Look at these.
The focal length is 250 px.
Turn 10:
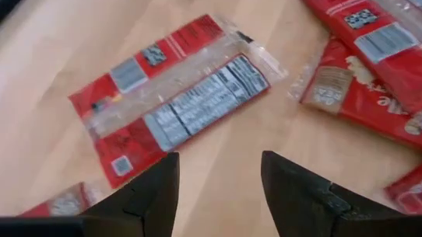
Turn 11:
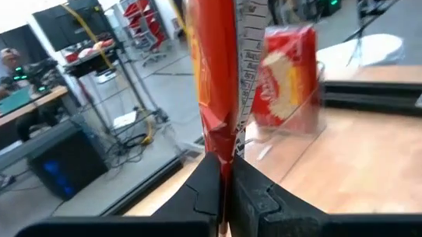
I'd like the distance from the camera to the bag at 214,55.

7.9 cm

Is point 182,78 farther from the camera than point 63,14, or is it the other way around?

Point 182,78

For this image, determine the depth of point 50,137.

214.2 cm

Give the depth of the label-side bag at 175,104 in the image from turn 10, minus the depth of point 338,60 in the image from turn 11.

-92.0 cm

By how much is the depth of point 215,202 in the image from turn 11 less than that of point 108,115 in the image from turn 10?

15.1 cm

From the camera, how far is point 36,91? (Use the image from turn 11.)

238.3 cm

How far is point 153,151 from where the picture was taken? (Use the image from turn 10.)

20.3 cm

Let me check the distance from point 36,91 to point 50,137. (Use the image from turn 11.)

57.9 cm

